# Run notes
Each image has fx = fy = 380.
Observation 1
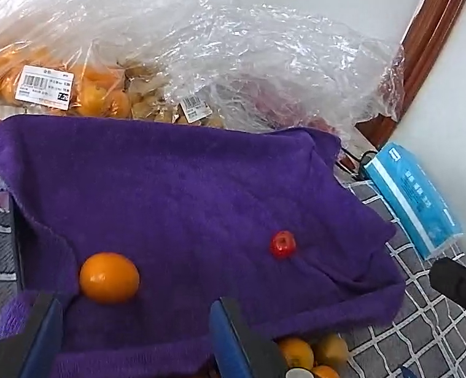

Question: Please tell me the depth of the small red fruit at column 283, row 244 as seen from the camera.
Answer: 31.5 centimetres

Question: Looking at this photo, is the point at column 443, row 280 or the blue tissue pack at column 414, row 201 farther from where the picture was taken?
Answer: The blue tissue pack at column 414, row 201

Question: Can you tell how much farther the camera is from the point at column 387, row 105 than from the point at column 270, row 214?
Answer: 20.3 centimetres

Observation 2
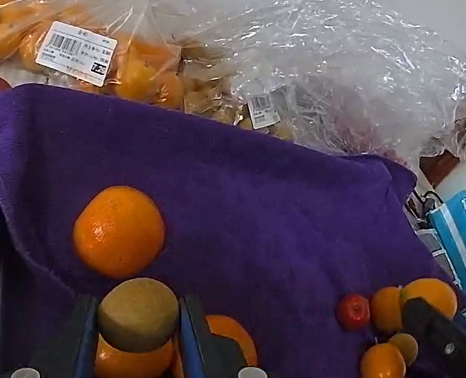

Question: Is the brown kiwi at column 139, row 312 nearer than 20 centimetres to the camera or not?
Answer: Yes

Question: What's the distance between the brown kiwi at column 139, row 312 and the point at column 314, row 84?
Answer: 25.9 centimetres

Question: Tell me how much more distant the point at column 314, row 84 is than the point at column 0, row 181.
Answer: 17.4 centimetres

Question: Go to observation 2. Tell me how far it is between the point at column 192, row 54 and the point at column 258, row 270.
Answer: 18.9 centimetres

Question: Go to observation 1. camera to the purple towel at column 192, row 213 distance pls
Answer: 31.3 centimetres

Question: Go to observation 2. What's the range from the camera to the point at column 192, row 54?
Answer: 30.8 centimetres

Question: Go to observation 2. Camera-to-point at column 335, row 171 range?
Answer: 32.2 centimetres

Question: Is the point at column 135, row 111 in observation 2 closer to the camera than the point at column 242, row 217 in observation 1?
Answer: Yes

